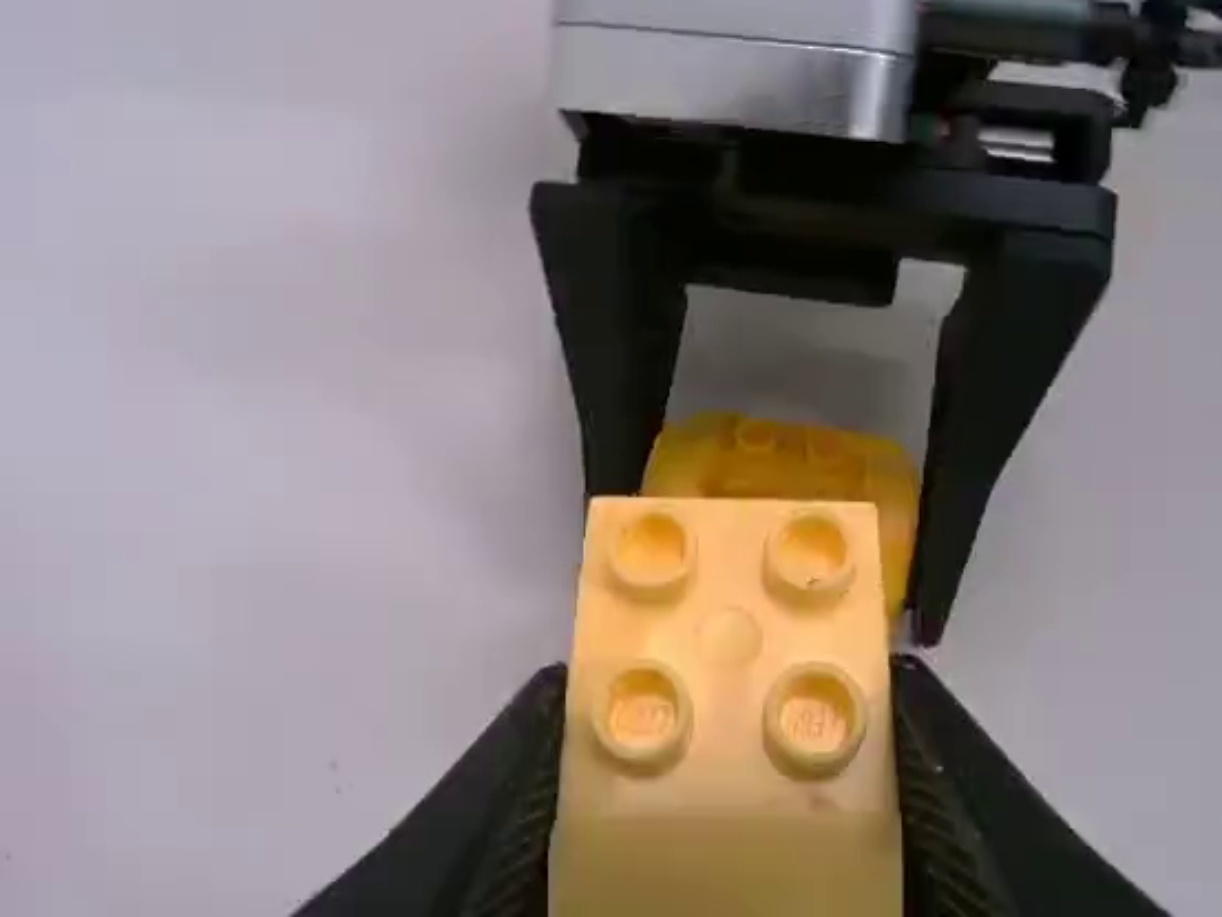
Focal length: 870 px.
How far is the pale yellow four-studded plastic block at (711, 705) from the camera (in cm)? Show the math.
Actual size ≈ 3.1 cm
Edges: (566, 705), (889, 705)
Apparent size = 889 − 566 = 323 px
Distance from the camera = focal length × actual size ÷ apparent size = 870 × 3.1 ÷ 323 = 8.3 cm
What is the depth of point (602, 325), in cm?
15.9
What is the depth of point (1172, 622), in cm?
19.3
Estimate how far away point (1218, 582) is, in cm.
20.0
